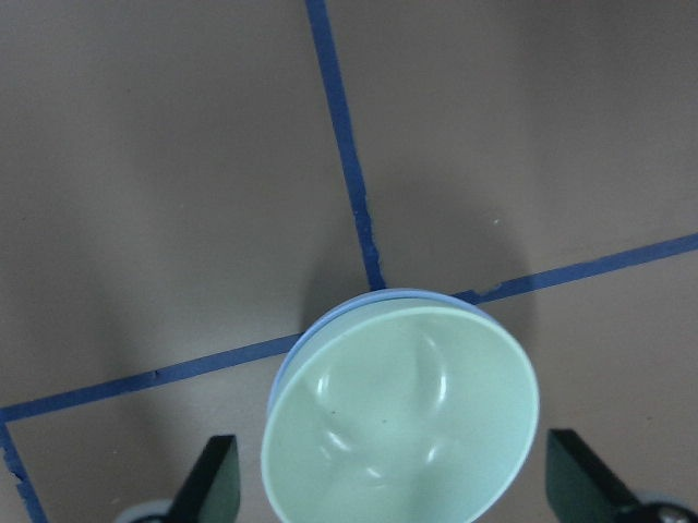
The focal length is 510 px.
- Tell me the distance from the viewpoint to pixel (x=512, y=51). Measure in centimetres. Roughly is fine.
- 27 centimetres
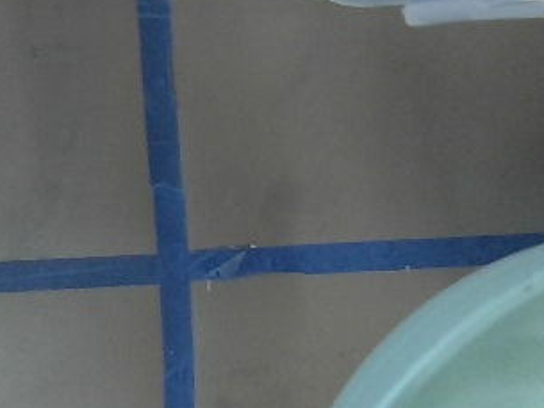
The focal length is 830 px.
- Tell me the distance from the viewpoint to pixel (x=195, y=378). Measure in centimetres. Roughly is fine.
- 27 centimetres
